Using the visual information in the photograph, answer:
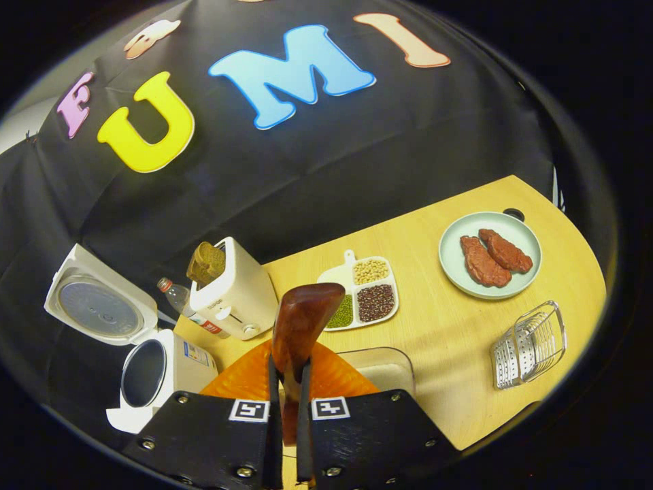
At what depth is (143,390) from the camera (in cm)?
16.3

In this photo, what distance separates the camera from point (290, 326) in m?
0.09

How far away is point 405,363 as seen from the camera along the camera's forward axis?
237mm

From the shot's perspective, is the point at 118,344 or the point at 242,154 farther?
the point at 242,154

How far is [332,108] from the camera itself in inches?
16.78

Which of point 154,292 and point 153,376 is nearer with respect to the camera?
point 153,376

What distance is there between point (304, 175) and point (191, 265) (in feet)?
1.16

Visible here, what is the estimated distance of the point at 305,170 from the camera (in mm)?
514

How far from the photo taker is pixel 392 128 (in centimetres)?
45.3

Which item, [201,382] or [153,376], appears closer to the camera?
[153,376]

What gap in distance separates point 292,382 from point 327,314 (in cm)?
5.3

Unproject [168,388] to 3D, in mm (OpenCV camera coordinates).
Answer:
(-201, 225, 172)

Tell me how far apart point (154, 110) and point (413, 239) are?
2.442ft

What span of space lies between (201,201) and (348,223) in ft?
1.37

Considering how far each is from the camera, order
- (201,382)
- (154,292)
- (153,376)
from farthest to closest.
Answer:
(154,292)
(201,382)
(153,376)

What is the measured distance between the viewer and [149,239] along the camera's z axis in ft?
1.80

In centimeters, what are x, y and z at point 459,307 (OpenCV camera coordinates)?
(20.8, 10.4, 27.6)

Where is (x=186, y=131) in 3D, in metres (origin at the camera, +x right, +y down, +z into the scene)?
(-0.339, -0.339, 0.399)

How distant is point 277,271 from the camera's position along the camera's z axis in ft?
1.78

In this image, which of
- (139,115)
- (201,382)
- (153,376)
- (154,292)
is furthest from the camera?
(154,292)

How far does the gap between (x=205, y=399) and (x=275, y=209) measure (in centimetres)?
55.1

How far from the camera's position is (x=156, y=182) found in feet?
1.51

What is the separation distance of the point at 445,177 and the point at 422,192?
0.09 m
